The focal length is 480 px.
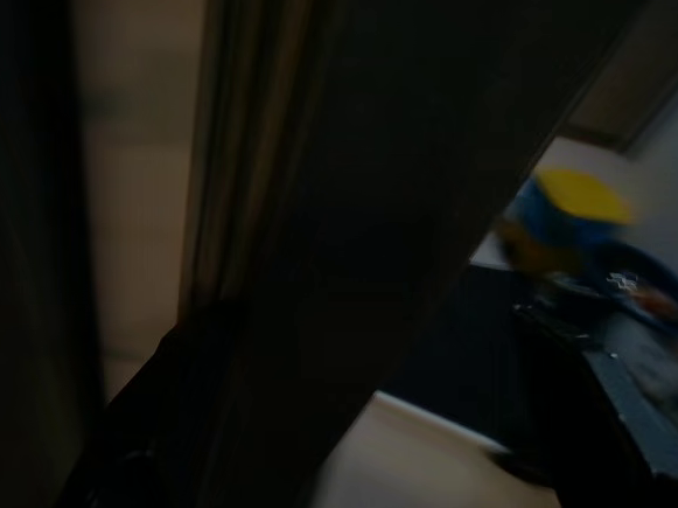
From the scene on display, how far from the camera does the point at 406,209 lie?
0.089 meters

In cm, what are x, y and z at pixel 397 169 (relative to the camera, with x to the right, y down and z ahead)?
(1.0, -1.5, 8.4)

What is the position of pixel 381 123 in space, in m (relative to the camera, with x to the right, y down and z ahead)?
(0.007, -0.022, 0.080)

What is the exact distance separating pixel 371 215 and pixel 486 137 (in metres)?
0.024

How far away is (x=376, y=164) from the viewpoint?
84 mm

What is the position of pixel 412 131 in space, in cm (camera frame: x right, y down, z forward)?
(1.2, -2.1, 8.0)

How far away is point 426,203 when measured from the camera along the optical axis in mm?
88

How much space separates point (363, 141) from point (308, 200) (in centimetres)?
1.5

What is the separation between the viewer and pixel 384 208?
3.48 inches

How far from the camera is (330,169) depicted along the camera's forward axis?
0.277ft

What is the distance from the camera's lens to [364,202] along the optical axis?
0.289 ft

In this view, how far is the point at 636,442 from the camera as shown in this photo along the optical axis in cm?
6.6

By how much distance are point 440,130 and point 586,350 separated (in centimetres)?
4.6

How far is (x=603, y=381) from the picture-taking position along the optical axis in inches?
2.97

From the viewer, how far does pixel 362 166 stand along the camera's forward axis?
8.4 cm
